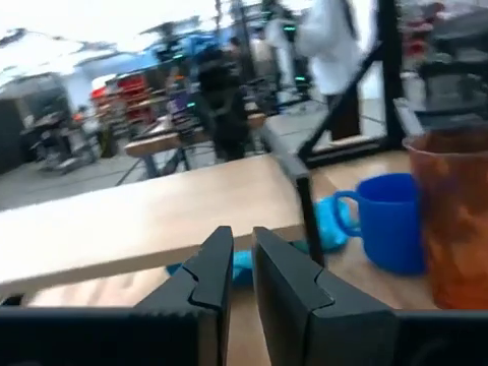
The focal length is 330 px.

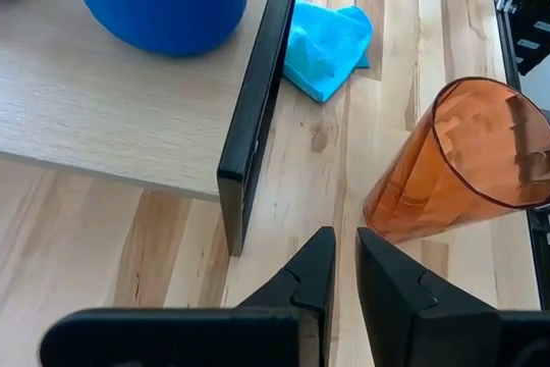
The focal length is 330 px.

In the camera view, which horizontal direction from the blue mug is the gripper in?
right
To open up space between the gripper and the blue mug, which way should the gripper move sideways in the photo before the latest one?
left
